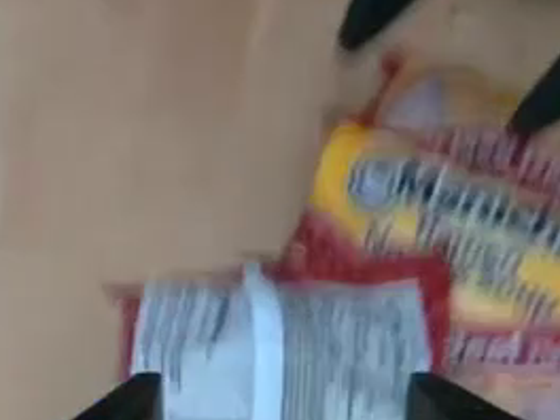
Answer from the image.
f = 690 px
Query: Which has more distance from the camera: the spot at [30, 281] or the spot at [425, 32]?
Result: the spot at [425, 32]
Query: What's the z-distance of the spot at [336, 147] from the camera?
Result: 11.0 inches
Query: Estimate the real-world distance between the spot at [30, 281] and the spot at [88, 287].
Result: 1.0 inches
Query: What's the camera depth reading for the spot at [312, 323]?
Result: 9.9 inches
Query: how far away is the spot at [75, 346] from the camera in this shot
Result: 10.8 inches
Query: Depth estimate for the spot at [88, 287], please.
Result: 11.4 inches
